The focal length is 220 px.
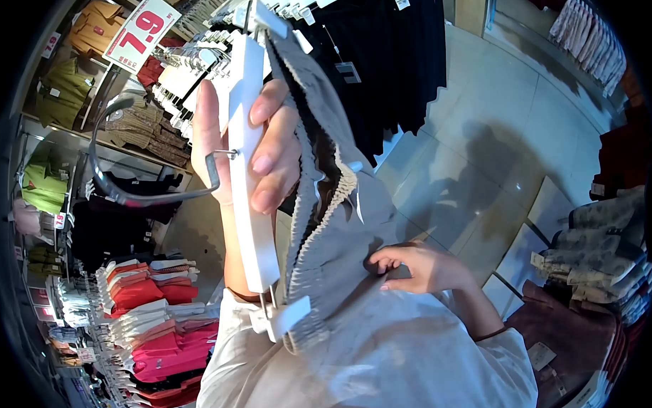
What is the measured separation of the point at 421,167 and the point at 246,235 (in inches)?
54.89

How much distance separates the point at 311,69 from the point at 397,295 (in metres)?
0.357

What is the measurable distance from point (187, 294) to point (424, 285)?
147.9 centimetres

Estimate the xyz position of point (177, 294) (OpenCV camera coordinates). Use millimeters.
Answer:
(-920, 547, 1046)

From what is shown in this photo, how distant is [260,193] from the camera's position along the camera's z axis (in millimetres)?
141

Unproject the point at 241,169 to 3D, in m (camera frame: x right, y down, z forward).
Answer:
(-0.057, -0.023, 0.139)

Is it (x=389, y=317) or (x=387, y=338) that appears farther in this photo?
(x=389, y=317)

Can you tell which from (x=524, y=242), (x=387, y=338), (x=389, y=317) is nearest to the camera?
(x=387, y=338)

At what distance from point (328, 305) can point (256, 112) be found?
8.55 inches

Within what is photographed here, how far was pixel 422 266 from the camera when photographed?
0.295 metres

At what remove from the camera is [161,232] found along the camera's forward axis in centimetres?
220.4

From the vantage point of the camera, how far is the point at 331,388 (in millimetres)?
167

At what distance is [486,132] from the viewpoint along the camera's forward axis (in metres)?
1.195

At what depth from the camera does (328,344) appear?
231 millimetres

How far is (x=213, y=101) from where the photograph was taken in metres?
0.116

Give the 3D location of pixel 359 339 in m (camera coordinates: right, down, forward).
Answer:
(0.042, 0.174, 0.242)

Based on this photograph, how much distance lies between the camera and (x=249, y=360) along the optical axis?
205 millimetres

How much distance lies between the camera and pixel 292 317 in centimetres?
18.3

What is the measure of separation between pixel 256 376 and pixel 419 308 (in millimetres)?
266

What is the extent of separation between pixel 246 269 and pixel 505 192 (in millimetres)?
1560

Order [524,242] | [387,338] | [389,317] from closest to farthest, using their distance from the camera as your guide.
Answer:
1. [387,338]
2. [389,317]
3. [524,242]
